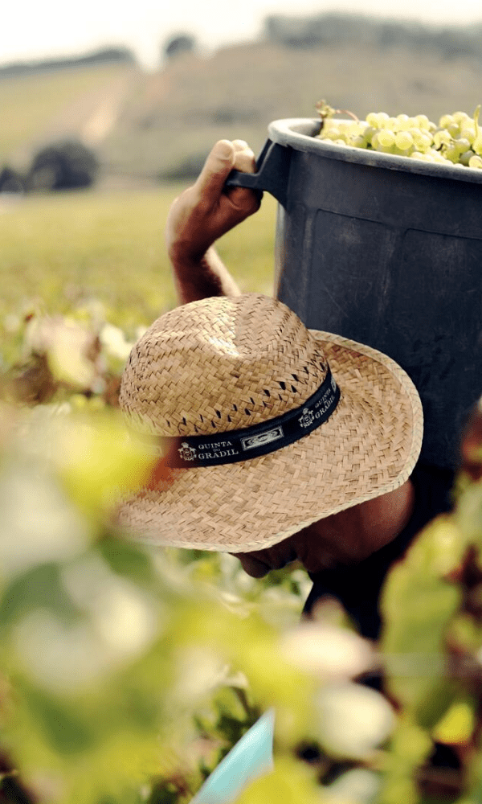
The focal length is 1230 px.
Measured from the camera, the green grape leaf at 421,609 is 0.709 m away.
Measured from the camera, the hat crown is 1.167 m away.
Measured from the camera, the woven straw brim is 1.183 m away.
